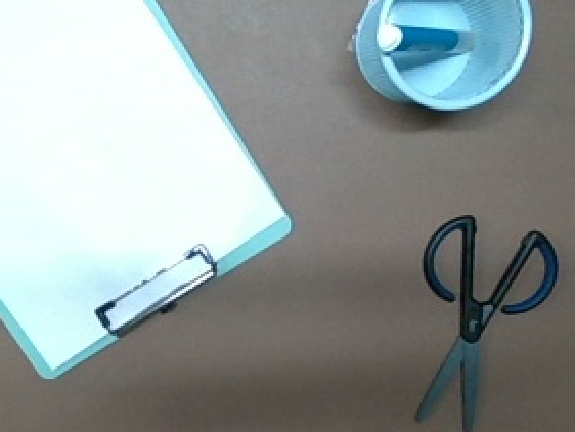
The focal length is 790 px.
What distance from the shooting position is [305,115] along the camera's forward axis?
0.58 meters

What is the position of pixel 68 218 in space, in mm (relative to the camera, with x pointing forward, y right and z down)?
(570, -160, 2)

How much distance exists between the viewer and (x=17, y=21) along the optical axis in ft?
1.82

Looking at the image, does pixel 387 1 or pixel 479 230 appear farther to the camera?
pixel 479 230

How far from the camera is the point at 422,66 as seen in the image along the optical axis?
0.56 metres

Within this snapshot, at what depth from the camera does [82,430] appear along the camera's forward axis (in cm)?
58.8

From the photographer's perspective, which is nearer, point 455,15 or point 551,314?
point 455,15

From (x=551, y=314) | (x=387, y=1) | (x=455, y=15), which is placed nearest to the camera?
(x=387, y=1)

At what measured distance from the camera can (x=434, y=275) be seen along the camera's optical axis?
59.0 centimetres

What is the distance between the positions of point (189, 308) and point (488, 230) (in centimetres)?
22.6

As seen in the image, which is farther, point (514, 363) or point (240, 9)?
point (514, 363)

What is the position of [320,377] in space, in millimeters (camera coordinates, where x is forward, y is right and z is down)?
(596, 24, 123)

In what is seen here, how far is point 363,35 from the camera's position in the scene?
1.757 feet

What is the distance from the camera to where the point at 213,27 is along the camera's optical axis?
56.5 cm

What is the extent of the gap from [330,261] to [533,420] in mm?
200

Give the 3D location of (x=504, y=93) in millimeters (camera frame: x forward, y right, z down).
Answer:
(583, 152, -86)

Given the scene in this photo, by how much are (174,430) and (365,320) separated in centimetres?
16.8

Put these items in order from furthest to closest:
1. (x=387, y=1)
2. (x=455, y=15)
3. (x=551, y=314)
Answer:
(x=551, y=314)
(x=455, y=15)
(x=387, y=1)

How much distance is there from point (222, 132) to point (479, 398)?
27.8 centimetres

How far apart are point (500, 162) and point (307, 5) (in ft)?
0.58

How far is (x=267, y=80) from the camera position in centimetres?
57.1

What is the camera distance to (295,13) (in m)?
0.57

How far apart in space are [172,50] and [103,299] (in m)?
0.19
